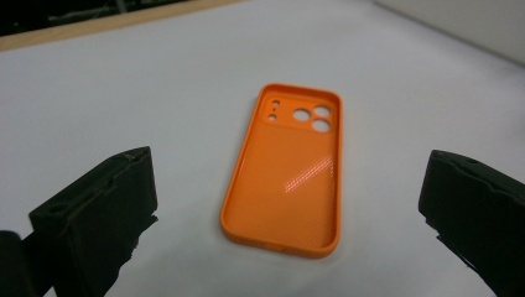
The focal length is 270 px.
The real-world width of the orange phone case at <281, 204> is close to 0.077 m.
The scene depth at the orange phone case at <281, 204> is 0.183 m.
